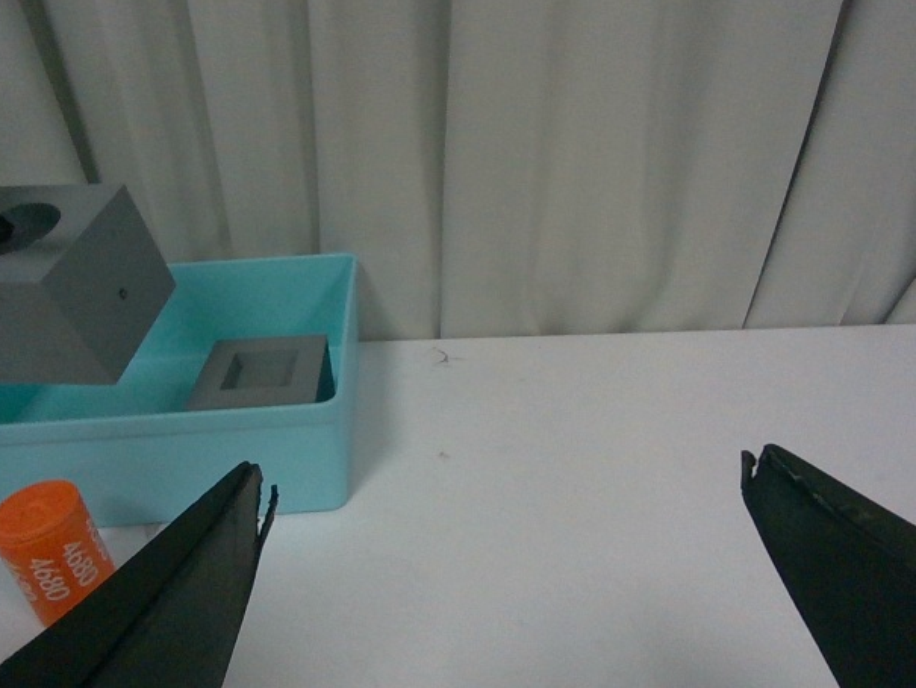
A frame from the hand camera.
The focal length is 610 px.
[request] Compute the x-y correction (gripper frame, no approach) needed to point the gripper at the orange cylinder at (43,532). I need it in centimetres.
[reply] 21.4 cm to the left and 18.0 cm down
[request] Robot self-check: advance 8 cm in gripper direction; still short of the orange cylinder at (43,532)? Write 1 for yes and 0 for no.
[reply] 1
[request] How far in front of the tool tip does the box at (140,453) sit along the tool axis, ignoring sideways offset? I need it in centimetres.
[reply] About 21.4 cm
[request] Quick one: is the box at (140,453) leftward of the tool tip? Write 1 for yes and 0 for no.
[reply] 1
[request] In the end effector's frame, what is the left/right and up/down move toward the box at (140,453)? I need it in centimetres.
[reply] 19.4 cm to the left and 18.8 cm down
